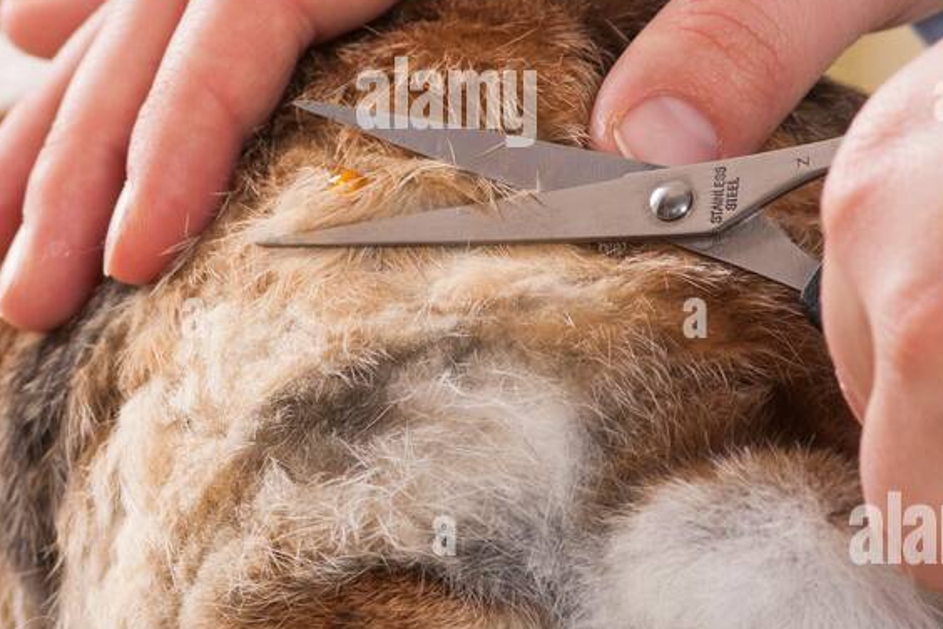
real distance the spot at 164,557 to the scissors at 592,203: 0.082 meters
the scissors at 592,203 camera depth: 0.462 meters
the spot at 681,372 depth (from camera): 0.462 meters
the spot at 438,608 ↔ the spot at 163,521 distance: 0.044 meters
